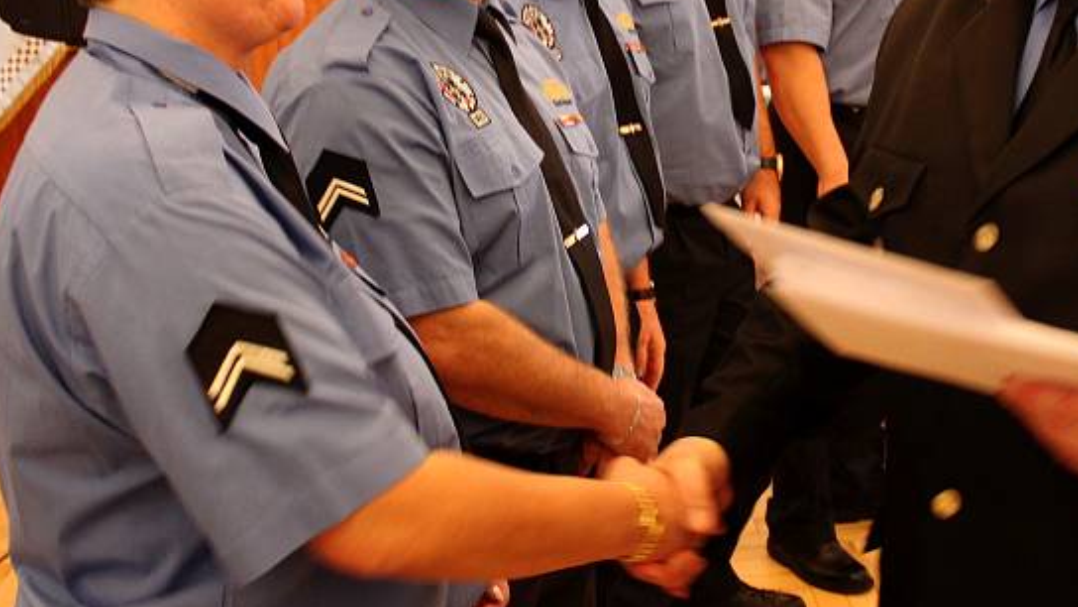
Which lies at the greater depth: the black trousers at pixel <690, 354> or the uniform badge at pixel <240, 358>? the black trousers
From the camera's viewpoint, is the blue uniform sleeve at pixel <238, 360> closer in than the light blue uniform shirt at pixel <444, 165>? Answer yes or no. yes
depth of the white envelope at pixel <912, 312> 1.38 metres
Which sits further from the lens, the surface at <218, 262> or the surface at <720, 175>? the surface at <720, 175>
From the camera, how far is the surface at <26, 76>? 4.05 metres
I need the actual distance from the uniform badge at pixel <240, 358> to the light blue uniform shirt at pixel <444, 165>, not the on-screen one. 0.56 metres
